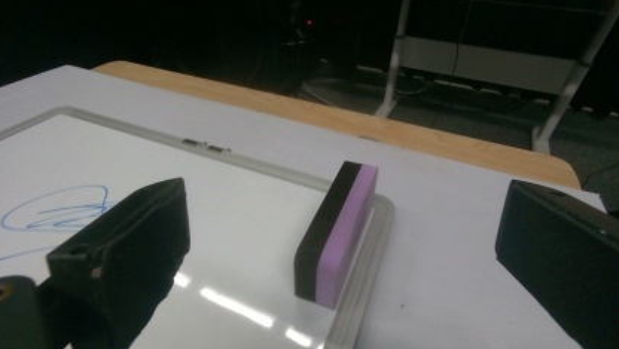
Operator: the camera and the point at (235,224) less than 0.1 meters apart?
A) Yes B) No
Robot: B
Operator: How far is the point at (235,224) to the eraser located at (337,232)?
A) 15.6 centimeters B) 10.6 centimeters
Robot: B
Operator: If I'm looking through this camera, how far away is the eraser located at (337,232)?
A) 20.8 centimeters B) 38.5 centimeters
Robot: A
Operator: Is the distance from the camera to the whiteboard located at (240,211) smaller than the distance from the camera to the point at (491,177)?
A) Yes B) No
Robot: A
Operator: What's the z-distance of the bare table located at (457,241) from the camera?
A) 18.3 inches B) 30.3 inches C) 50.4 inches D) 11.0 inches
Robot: D
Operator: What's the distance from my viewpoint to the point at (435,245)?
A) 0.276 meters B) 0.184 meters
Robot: A
